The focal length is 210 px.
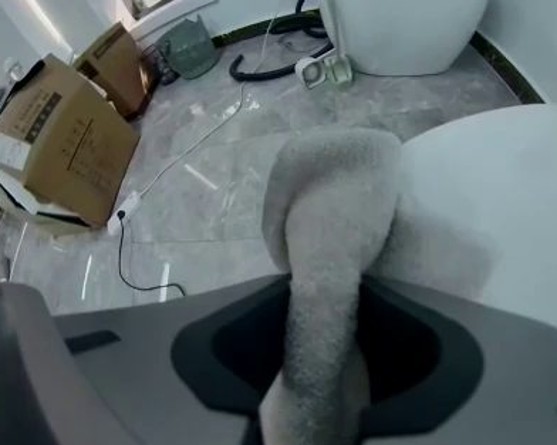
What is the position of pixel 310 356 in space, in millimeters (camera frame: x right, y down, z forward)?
(11, 59, 90)

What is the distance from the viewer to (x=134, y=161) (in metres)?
1.08

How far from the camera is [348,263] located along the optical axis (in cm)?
9.4

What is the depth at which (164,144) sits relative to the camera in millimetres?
1026

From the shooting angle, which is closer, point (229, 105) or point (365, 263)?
point (365, 263)

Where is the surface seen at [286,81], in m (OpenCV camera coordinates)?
(0.011, -0.652, 0.870)

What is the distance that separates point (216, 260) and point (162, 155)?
64.2 cm

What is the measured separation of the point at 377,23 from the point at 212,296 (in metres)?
0.84

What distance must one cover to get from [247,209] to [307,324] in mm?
635

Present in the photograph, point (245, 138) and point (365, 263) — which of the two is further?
point (245, 138)

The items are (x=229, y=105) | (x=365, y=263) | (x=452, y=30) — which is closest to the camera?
(x=365, y=263)

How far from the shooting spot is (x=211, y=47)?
3.643 ft

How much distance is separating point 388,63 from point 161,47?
4.146ft

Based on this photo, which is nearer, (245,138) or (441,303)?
(441,303)

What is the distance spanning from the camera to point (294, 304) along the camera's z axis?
9.5 centimetres

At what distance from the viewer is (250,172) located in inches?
29.73

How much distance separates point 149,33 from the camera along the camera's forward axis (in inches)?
45.98

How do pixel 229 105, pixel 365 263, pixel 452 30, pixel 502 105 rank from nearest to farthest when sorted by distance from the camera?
1. pixel 365 263
2. pixel 452 30
3. pixel 502 105
4. pixel 229 105

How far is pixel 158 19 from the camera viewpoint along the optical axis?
41.65 inches

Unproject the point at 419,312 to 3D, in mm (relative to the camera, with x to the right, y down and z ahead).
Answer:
(44, 32, 61)

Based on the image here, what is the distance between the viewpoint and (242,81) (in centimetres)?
98.7

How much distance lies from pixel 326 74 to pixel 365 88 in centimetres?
19.3

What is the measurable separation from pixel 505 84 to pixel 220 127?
129.7cm
